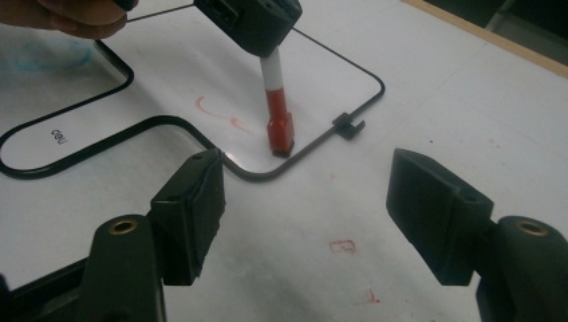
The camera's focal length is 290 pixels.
> please estimate depth for the surface at (66, 98)
Round it.
19 centimetres
> please estimate depth for the short red stroke at (240, 125)
Round it.
19 centimetres
> please estimate depth for the surface at (331, 27)
Round it.
31 centimetres
> please estimate depth for the surface at (520, 15)
Round it.
125 centimetres
